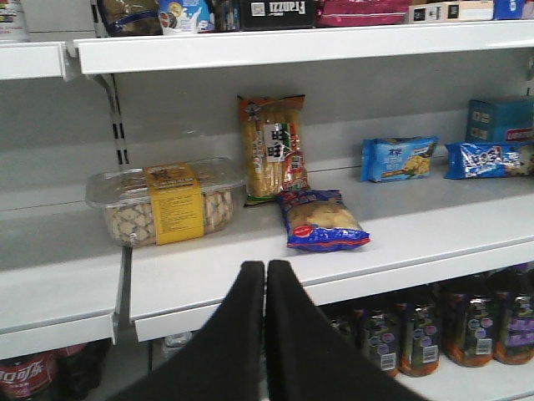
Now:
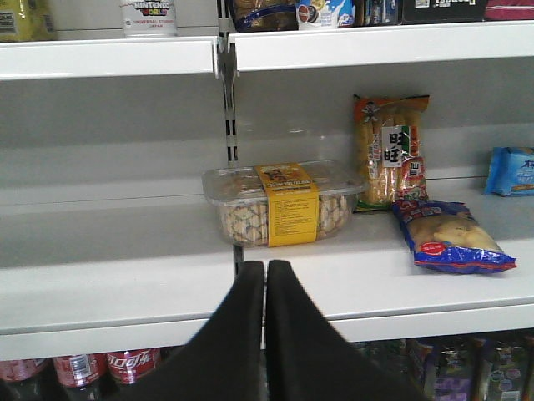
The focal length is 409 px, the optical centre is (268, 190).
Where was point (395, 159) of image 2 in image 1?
[278, 154]
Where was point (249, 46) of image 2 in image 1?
[94, 50]
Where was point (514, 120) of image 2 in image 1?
[382, 114]
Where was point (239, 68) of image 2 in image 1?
[84, 72]
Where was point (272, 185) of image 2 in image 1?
[156, 185]
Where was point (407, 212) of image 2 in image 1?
[288, 202]
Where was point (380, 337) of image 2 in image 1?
hidden
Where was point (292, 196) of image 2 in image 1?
[174, 194]
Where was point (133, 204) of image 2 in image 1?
[18, 215]
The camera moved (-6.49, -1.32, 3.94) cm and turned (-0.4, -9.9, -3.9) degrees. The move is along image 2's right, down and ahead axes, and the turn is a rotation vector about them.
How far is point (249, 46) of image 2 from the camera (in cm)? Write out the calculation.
In image 1: (94, 50)
Lens distortion: small
Corrected for the turn = (94, 50) rotated by (0.4, 9.9, 3.9) degrees = (181, 46)
Parallax in x = 181 - 249 = -68 px
Pixels from centre = 181 - 268 = -87 px
Depth = (focal length * move right - pixels from centre * move ahead) / parallax = (409 * (-6.49) - (-87) * 3.94) / (-68) = (-2654.41 - (-342.78)) / (-68) = -2311.63 / (-68) = 34.0 cm
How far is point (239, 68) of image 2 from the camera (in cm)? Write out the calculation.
In image 1: (84, 72)
Lens distortion: small
Corrected for the turn = (84, 72) rotated by (0.4, 9.9, 3.9) degrees = (171, 67)
Parallax in x = 171 - 239 = -68 px
Pixels from centre = 171 - 268 = -97 px
Depth = (focal length * move right - pixels from centre * move ahead) / parallax = (409 * (-6.49) - (-97) * 3.94) / (-68) = (-2654.41 - (-382.18)) / (-68) = -2272.23 / (-68) = 33.4 cm
